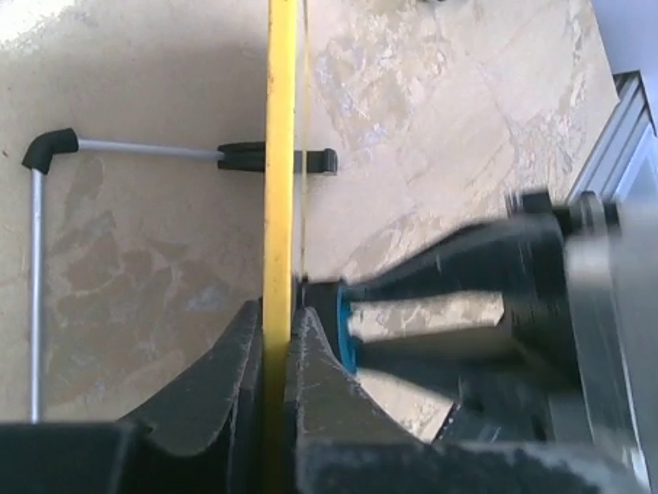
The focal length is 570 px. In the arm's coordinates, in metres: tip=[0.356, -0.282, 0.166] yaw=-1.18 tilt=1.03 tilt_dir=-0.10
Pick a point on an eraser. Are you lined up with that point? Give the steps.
Eraser: at (342, 321)
Where the gripper would land if lowered vertically: (88, 276)
Offset right in the picture ≈ 0.062 m
Offset up in the picture ≈ -0.013 m
Picture right, in the arm's axes = (cos(yaw), sin(yaw)) = (cos(-1.18), sin(-1.18)) = (0.381, -0.925)
Picture up, in the arm's axes = (-sin(yaw), cos(yaw)) = (0.925, 0.381)
Move = offset right × picture right + offset up × picture up = 0.062 × (0.381, -0.925) + (-0.013) × (0.925, 0.381) = (0.012, -0.062) m
Goal = tip + move = (0.356, -0.282) + (0.012, -0.062) = (0.368, -0.344) m
Length of the move = √(0.012² + (-0.062)²) = 0.063 m
Lined up (within 0.02 m)? 0.063 ≥ 0.02, so no
